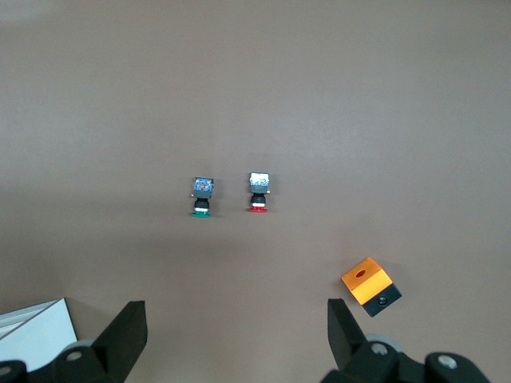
Question: Edge to edge, how wide is the orange block?
Answer: 0.070 m

